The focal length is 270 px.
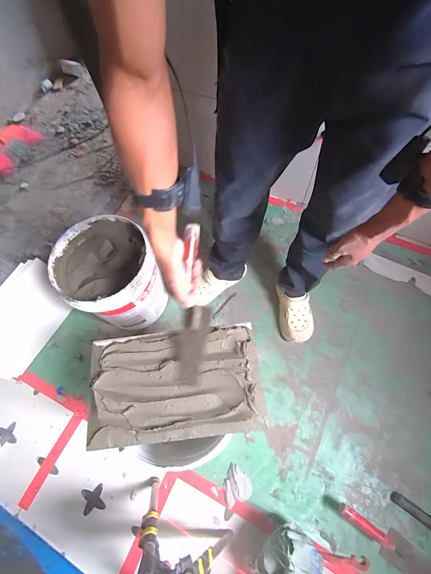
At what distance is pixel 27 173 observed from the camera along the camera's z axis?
1440 millimetres

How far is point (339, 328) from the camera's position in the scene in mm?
1043

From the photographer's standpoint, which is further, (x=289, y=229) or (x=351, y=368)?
(x=289, y=229)

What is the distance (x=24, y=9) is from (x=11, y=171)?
0.851m

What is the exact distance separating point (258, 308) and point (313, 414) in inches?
16.51

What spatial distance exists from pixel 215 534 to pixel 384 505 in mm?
529

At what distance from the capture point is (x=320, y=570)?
66.9cm

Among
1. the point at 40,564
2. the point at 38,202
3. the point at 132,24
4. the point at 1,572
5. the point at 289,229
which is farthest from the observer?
the point at 38,202

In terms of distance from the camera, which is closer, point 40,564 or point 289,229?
point 40,564

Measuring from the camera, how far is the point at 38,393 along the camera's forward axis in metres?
0.953

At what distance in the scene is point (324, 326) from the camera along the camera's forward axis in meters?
1.036

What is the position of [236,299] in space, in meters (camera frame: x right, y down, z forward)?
(0.083, 0.054, 1.074)

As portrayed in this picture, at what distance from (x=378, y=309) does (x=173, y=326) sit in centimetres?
81.6

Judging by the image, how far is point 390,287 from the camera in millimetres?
1097

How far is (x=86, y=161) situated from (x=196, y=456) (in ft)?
5.060

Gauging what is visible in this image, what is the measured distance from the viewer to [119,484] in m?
0.833

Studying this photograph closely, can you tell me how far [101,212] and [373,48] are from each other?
1251 mm

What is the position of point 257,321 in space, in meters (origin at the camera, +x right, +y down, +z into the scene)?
(0.162, 0.136, 1.048)

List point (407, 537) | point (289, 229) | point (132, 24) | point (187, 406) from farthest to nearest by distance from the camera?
point (289, 229) → point (407, 537) → point (187, 406) → point (132, 24)

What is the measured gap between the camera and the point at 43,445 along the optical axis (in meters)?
0.879

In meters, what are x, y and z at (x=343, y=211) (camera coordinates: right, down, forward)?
(0.276, -0.162, 0.593)

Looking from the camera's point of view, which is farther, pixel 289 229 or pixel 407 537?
pixel 289 229

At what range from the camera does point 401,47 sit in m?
0.355
